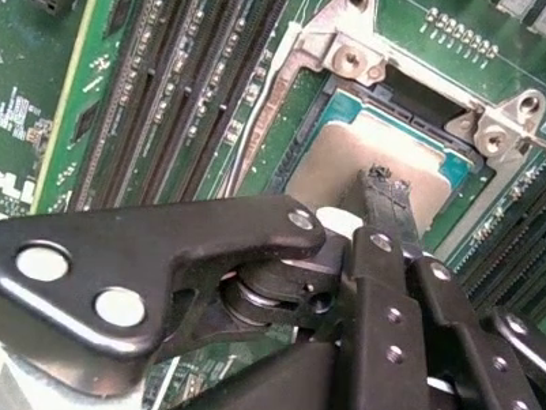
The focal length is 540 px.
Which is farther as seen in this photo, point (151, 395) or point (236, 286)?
point (151, 395)

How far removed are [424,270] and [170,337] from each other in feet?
0.193

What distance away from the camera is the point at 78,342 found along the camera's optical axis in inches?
2.56

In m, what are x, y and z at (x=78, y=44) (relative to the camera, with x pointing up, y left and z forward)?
(0.033, 0.039, 0.117)

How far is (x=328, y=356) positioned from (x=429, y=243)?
98 mm

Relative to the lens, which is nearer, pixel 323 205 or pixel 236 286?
pixel 236 286

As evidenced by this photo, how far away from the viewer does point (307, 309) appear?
11.2 cm

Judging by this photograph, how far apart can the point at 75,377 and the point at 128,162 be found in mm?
102

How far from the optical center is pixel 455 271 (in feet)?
0.572

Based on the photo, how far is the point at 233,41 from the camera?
14.4 centimetres

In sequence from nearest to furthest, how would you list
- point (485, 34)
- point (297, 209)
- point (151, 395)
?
1. point (297, 209)
2. point (485, 34)
3. point (151, 395)

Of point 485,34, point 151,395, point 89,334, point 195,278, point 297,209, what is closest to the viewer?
point 89,334

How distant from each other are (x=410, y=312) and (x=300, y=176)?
0.071 metres

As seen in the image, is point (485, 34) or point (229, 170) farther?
point (229, 170)

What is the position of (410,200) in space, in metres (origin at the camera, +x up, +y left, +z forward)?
(0.001, -0.040, 0.155)

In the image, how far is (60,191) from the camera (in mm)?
153

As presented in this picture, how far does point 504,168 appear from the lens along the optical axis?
155mm

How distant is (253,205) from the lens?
109 mm

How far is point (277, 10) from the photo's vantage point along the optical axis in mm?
140

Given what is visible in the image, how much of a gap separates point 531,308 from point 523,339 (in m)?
0.080

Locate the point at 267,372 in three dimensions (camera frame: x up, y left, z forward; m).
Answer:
(-0.023, 0.001, 0.075)

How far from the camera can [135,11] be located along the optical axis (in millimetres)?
140

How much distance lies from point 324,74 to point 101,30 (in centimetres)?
5.6
